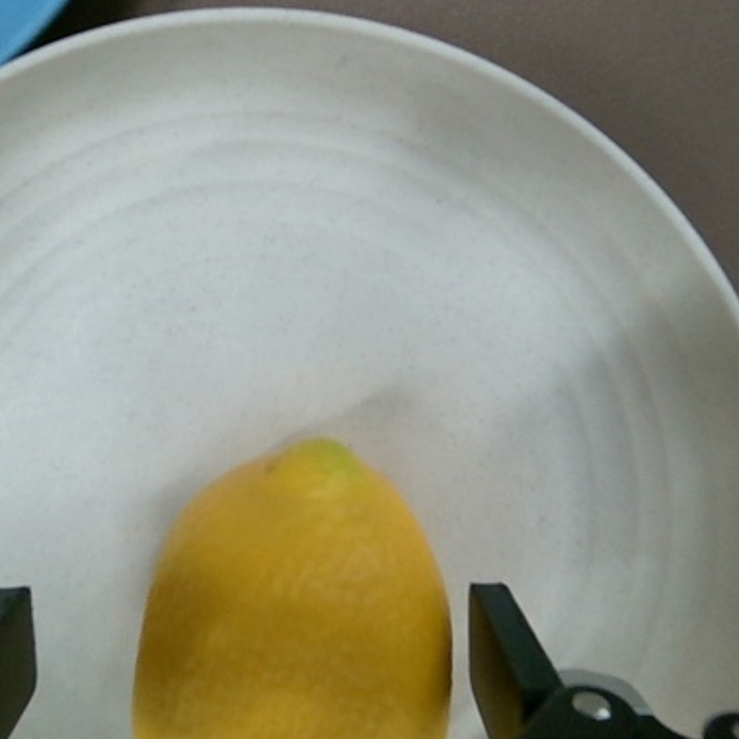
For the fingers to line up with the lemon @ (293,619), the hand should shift 9 mm right.
